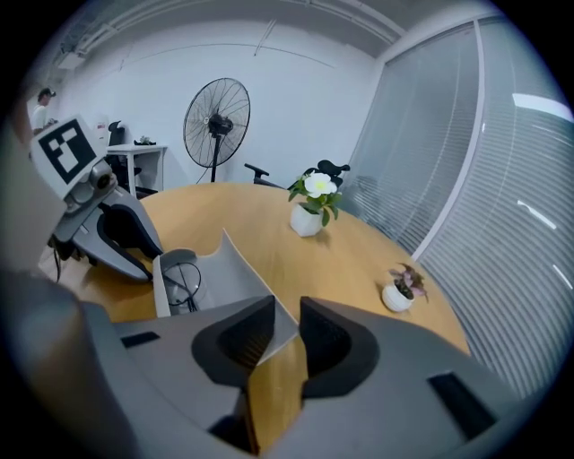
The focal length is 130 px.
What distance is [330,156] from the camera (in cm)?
134.9

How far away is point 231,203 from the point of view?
0.372 m

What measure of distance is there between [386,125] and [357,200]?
0.684 metres

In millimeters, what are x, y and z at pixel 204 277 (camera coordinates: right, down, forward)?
(-108, 62, 150)

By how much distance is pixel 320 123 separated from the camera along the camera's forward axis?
120.2cm

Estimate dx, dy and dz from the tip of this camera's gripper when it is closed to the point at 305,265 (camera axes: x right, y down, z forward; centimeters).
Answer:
(3.8, 1.5, 13.9)

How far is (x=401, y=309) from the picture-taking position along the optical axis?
0.179 meters

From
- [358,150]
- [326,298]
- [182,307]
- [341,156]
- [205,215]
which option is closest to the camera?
[182,307]

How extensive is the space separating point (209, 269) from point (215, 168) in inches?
51.71

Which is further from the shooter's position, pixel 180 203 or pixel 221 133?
pixel 221 133

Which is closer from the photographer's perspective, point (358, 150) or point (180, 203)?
point (180, 203)

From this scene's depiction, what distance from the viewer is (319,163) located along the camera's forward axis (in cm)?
124.7

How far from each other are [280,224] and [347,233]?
255 mm

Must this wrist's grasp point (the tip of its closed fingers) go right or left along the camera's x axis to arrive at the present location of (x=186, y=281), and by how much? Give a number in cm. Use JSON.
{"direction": "left", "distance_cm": 11.5}

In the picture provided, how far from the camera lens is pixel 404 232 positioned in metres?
0.581

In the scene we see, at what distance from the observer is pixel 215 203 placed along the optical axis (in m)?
0.339

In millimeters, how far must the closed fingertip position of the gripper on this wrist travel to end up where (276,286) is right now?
87

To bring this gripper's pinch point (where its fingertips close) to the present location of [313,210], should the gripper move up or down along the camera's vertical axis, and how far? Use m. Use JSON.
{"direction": "up", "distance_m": 0.094}

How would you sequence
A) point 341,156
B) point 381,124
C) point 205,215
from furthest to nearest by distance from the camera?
point 341,156, point 381,124, point 205,215

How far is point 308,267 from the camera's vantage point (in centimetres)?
24.5

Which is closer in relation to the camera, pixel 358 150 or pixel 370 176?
pixel 370 176

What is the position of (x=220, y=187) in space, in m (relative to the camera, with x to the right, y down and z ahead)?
(-0.252, -0.152, 0.452)

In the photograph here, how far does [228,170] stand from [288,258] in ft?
5.331

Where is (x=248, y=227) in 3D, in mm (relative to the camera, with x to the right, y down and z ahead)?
(-89, -4, 294)

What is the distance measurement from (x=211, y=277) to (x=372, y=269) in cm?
35.3

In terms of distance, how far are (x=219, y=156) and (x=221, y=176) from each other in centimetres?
47.4

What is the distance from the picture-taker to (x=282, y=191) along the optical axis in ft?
2.143
